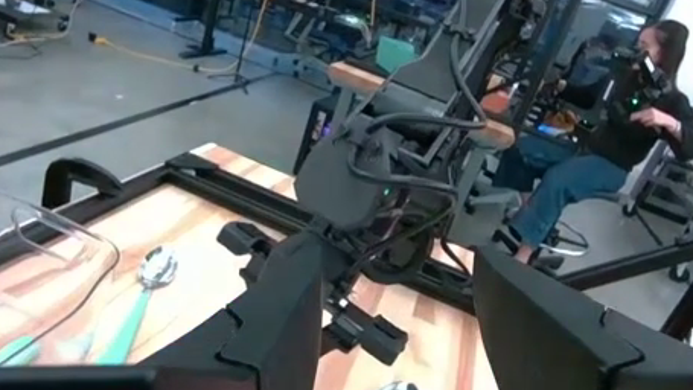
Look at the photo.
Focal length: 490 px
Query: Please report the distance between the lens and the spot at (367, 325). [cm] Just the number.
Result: 40.0
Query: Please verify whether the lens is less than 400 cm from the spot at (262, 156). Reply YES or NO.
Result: YES
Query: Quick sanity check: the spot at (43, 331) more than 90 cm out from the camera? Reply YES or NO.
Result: NO
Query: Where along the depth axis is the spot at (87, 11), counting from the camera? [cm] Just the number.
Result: 462.3
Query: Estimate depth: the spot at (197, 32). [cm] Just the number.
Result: 479.6
